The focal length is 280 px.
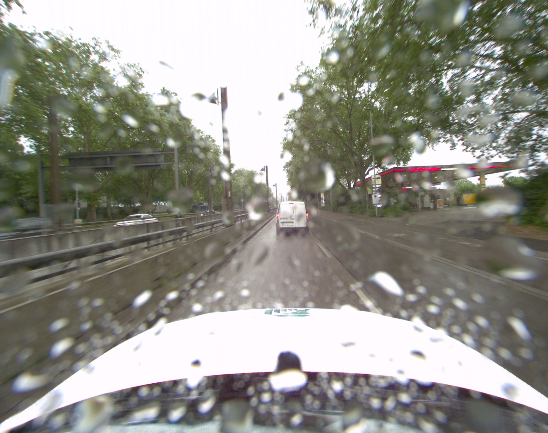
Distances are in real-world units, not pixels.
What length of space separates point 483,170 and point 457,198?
320 inches

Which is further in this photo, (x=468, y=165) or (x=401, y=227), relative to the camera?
(x=468, y=165)

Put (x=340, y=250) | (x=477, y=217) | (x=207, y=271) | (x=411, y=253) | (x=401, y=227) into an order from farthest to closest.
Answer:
(x=477, y=217), (x=401, y=227), (x=340, y=250), (x=411, y=253), (x=207, y=271)

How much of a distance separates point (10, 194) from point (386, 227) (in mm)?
46249

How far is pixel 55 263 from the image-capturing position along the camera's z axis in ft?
40.8

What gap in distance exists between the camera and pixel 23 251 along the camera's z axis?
10.9 metres

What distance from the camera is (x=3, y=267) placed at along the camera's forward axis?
1021 cm

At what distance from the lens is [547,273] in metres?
5.51

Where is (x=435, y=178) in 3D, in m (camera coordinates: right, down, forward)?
(29.09, -6.68, 48.00)

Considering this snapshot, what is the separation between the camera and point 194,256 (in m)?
6.88

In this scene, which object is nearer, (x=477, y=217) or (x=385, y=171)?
(x=477, y=217)

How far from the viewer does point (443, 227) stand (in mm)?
14305

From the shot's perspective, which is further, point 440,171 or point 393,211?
point 440,171

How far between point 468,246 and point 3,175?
49.9 m

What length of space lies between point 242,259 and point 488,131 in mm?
30671

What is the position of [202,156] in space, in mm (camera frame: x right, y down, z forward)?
(-11218, -9408, 43299)

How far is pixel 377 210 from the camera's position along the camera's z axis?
25.3 m

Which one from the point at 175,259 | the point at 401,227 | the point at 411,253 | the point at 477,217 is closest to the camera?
the point at 175,259

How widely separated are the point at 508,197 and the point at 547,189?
1.98 metres

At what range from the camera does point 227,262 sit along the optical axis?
311 inches

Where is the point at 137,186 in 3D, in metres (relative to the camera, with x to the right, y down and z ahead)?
(-26.97, -5.84, 55.34)

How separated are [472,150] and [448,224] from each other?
719 inches

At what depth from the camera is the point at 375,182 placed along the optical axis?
25100 millimetres
